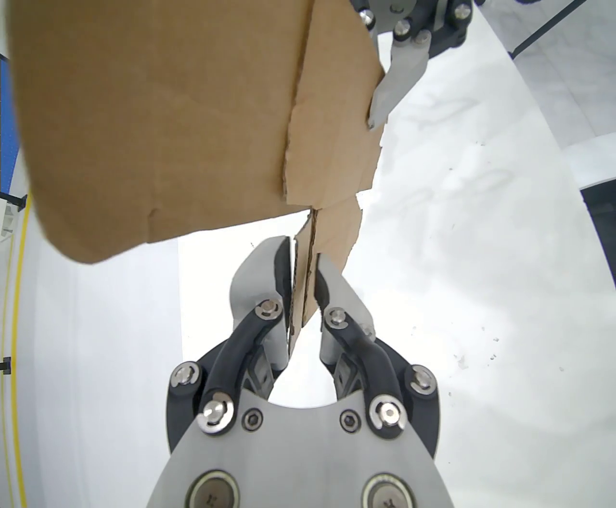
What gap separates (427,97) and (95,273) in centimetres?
191.2

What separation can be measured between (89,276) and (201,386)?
1.931 meters

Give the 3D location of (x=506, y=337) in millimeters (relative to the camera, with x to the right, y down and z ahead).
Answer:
(243, 91, 257)

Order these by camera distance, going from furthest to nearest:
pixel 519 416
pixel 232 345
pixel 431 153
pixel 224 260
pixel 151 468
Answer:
pixel 151 468 → pixel 224 260 → pixel 431 153 → pixel 519 416 → pixel 232 345

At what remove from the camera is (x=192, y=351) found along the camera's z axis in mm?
365

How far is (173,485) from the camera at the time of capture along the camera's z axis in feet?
0.154

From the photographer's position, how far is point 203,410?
0.059 metres

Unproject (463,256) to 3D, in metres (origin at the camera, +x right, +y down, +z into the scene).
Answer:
(0.208, -0.004, 0.285)

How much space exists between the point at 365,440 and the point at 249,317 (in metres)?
0.053

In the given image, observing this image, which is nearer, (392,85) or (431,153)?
(392,85)

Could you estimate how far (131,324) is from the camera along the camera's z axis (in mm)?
1290

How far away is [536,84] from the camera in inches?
34.65

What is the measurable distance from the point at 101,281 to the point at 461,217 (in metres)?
1.861

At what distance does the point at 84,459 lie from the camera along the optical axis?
1.199 meters

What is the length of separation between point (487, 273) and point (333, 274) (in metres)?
0.270

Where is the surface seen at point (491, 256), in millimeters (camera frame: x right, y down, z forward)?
(239, -5, 276)

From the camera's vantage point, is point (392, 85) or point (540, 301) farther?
point (540, 301)

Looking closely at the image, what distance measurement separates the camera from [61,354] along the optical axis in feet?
4.531

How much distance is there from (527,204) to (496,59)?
0.769 ft

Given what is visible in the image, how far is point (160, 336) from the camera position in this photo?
122.7 cm

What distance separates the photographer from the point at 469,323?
270 mm

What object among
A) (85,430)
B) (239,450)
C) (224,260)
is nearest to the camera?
(239,450)
